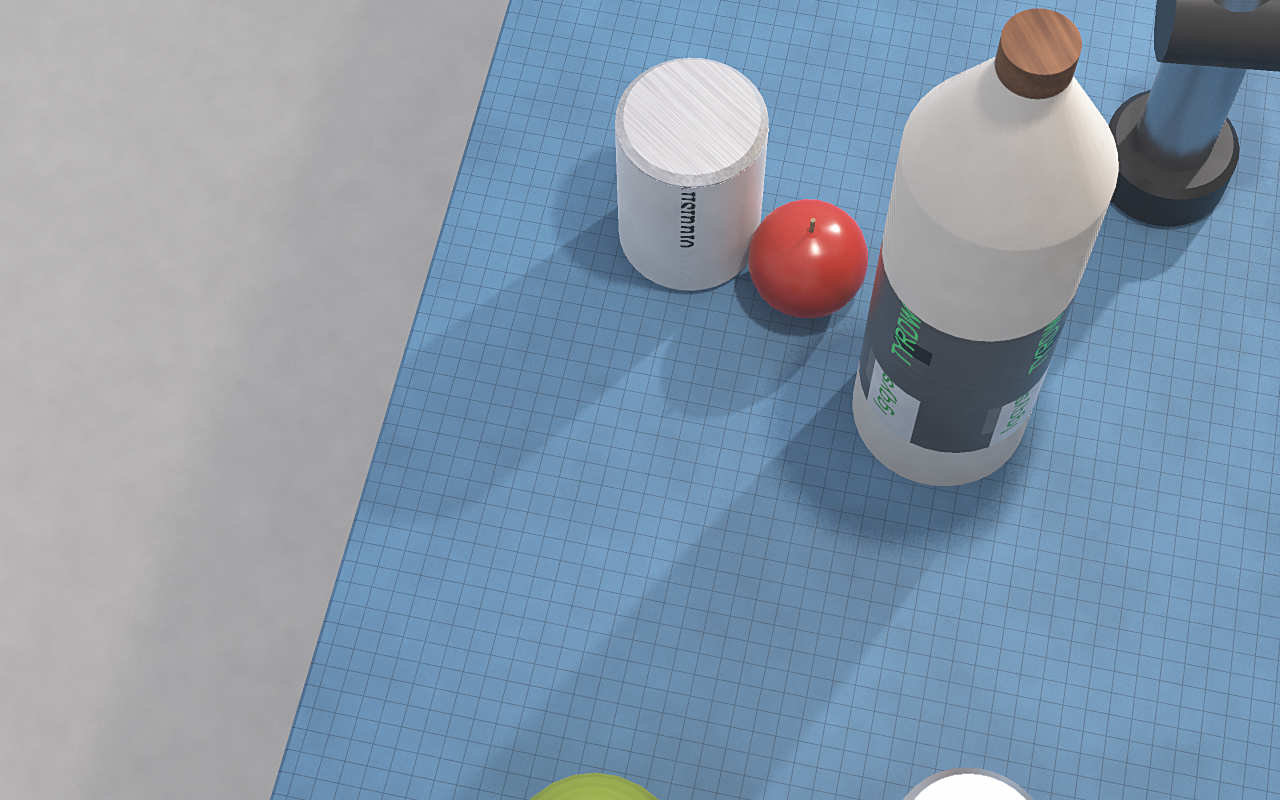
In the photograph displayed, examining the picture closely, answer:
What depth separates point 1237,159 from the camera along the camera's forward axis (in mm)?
1072

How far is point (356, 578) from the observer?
1008 mm

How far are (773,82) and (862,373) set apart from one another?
8.36 inches

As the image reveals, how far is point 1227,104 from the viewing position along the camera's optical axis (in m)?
1.02

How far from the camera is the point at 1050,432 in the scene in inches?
40.90

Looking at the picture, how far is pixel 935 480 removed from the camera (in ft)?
3.35

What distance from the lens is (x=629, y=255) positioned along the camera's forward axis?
42.23 inches

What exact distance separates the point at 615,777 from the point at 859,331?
11.18 inches

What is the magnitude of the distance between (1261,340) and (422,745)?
1.547ft

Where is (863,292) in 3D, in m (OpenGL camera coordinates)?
(0.116, 0.056, -1.075)

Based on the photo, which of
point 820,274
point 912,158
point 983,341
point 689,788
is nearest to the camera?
point 912,158

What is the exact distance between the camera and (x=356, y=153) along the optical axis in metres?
2.24

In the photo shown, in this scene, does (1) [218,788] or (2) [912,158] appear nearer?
(2) [912,158]

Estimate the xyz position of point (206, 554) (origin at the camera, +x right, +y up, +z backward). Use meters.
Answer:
(-0.426, -0.152, -2.033)

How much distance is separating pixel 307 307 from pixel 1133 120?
1234mm

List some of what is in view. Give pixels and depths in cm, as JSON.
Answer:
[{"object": "bottle", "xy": [982, 255], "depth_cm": 82.5}]

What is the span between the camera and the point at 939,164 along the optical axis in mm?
815

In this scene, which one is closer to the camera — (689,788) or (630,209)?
(689,788)
